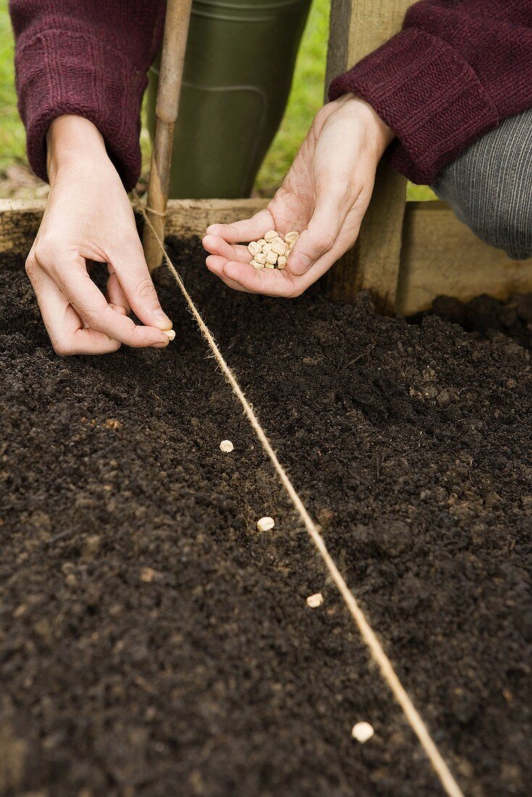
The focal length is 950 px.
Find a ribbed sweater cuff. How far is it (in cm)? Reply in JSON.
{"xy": [422, 101], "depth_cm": 70.7}
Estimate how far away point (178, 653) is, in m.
0.517
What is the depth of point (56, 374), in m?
0.652
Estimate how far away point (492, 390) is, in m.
0.719
